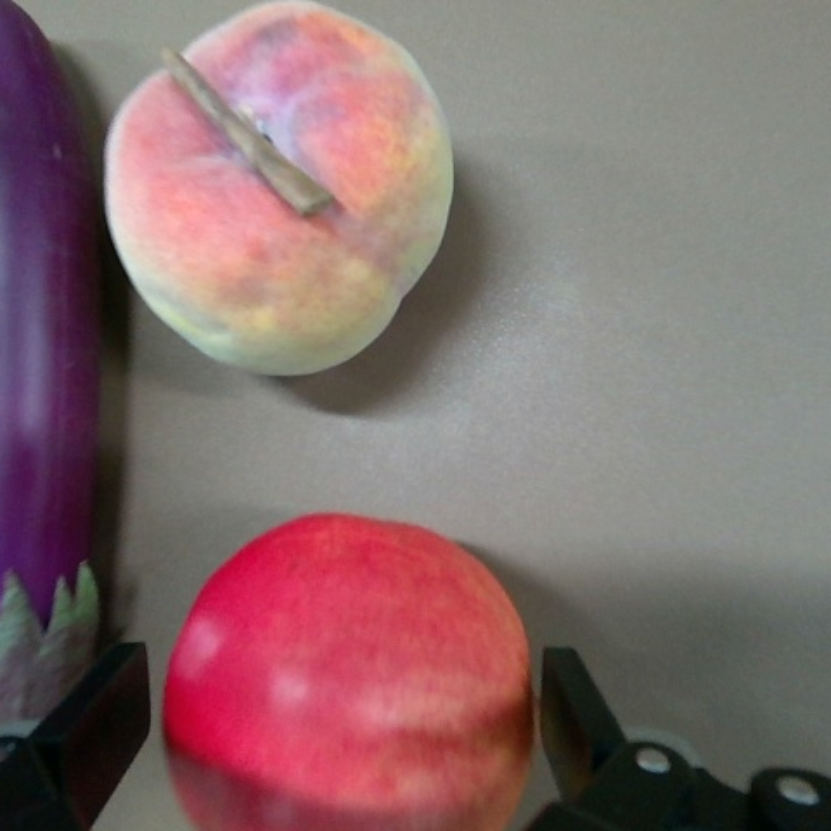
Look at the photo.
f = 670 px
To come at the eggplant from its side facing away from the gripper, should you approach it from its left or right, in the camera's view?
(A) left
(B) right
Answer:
A
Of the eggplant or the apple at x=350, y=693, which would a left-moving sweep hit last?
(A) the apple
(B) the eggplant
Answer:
B
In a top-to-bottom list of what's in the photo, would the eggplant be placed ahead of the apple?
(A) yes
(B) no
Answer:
A
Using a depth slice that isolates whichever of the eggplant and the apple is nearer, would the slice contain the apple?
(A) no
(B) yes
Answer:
B
